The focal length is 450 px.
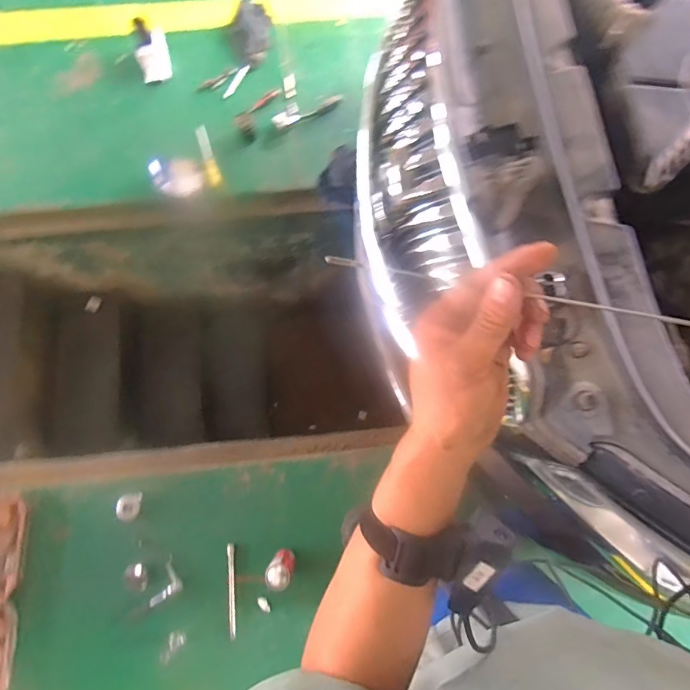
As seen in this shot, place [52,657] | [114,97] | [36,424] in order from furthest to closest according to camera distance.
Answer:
[36,424] → [114,97] → [52,657]

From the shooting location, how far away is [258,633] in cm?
122.2

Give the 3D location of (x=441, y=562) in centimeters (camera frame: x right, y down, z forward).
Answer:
(6.8, 15.3, 31.5)

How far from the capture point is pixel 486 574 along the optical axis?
0.309m

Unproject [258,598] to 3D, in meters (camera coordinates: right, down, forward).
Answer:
(-0.243, 0.711, 1.254)

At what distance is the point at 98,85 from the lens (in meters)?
1.568

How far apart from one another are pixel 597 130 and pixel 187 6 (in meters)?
1.555

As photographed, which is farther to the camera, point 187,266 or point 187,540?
point 187,266

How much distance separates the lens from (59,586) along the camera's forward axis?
1.239 m

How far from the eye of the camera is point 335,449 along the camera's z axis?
1405 millimetres

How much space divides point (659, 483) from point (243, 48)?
1790 mm

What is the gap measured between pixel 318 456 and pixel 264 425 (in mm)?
1167

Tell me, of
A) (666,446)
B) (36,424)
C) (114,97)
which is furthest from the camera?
(36,424)

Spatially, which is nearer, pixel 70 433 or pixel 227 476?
pixel 227 476

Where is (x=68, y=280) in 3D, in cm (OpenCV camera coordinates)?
(-118.4, -27.4, 191.1)

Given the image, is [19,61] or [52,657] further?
[19,61]

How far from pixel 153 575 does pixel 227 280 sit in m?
1.299

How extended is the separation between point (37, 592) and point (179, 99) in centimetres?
161.5

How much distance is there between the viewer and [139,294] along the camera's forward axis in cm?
205.5

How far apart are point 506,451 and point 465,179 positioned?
475 mm

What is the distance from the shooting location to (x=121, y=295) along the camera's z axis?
6.677ft

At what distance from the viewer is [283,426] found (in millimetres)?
2536

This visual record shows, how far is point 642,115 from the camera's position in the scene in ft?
2.399
